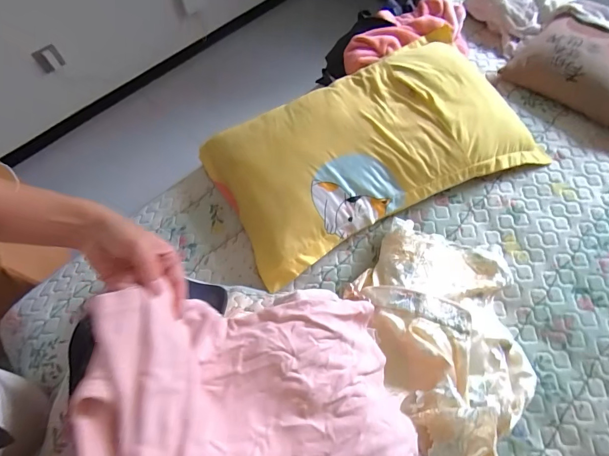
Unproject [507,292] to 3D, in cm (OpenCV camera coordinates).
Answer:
(39.8, 12.7, 69.2)

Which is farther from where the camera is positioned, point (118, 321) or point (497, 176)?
point (497, 176)

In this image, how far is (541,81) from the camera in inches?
35.56

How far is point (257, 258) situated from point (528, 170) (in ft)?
2.161

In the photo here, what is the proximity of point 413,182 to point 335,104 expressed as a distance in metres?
0.244

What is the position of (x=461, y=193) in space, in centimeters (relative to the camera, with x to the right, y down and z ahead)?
(35.4, -7.9, 79.8)

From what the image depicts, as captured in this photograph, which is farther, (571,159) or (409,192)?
(571,159)

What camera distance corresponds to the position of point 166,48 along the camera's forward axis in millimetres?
1824

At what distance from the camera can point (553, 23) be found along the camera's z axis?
995 mm

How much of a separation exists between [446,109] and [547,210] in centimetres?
31.5

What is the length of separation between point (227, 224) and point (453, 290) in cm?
47.0

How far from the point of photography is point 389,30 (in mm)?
929

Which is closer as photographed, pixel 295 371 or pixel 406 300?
pixel 295 371

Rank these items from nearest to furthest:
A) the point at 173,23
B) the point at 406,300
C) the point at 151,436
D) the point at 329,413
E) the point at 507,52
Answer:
1. the point at 151,436
2. the point at 329,413
3. the point at 406,300
4. the point at 507,52
5. the point at 173,23

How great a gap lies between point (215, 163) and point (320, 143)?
25.3 centimetres

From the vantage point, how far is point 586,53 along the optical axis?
0.867 meters

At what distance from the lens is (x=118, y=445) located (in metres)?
0.285

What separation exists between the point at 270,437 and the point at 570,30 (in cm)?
121.5

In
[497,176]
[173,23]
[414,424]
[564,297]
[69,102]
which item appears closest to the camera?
[414,424]

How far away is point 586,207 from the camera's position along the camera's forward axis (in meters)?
0.775

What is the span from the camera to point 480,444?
490 millimetres

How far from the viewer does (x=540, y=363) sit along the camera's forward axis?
0.638m

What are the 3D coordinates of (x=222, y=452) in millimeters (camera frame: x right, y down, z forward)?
(-86, 236, 374)
